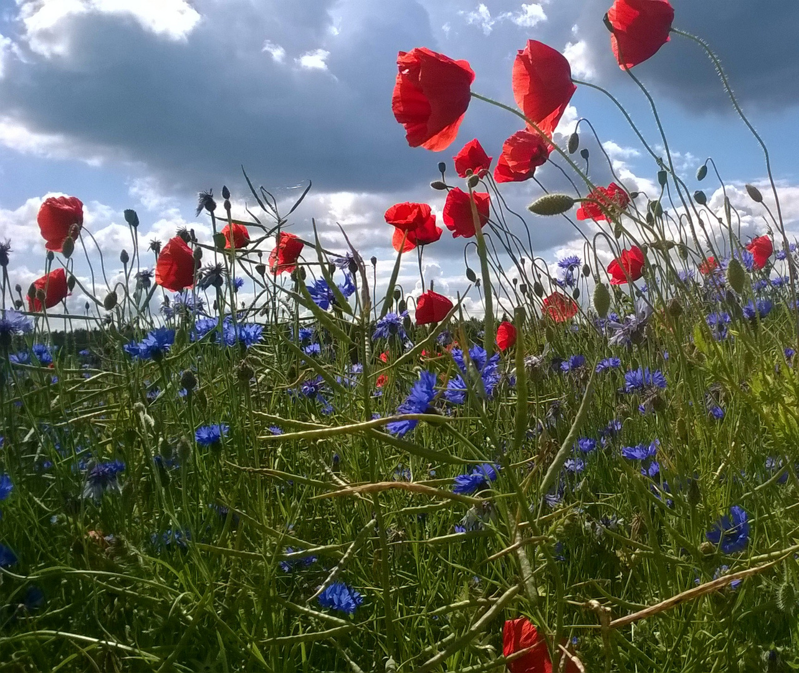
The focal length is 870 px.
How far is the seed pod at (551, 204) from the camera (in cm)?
45.6
